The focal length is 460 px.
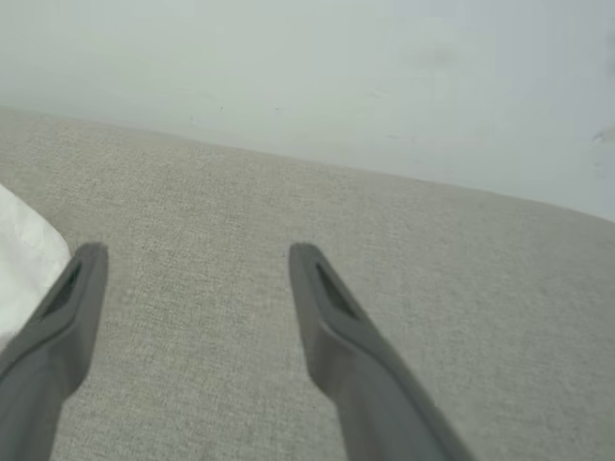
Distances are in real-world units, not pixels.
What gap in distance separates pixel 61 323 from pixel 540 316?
30.7 centimetres

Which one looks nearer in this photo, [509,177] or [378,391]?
[378,391]

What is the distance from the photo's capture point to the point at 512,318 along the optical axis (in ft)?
1.015

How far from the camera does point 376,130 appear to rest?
583 mm

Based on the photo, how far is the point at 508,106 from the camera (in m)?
0.564

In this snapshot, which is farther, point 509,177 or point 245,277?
point 509,177

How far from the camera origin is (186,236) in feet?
0.958

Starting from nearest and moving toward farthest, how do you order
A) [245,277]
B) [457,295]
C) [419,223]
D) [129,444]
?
[129,444] → [245,277] → [457,295] → [419,223]

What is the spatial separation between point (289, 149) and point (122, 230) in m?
0.348

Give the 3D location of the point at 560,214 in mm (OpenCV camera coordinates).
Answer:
(215, -14, 455)

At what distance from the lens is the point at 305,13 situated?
506mm

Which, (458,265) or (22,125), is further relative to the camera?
(22,125)

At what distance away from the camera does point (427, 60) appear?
1.758ft

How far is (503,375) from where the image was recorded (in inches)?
10.67

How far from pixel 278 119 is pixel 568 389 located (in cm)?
41.2

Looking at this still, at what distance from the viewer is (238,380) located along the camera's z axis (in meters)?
0.220

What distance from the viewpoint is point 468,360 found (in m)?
0.272

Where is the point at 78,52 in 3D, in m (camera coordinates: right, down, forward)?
(-0.284, -0.227, 0.525)

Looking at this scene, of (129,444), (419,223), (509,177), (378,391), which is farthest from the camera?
(509,177)

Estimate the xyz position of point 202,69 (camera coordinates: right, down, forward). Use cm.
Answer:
(-12.5, -19.6, 54.0)

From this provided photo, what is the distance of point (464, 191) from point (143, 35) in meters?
0.389

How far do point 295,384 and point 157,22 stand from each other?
456 mm
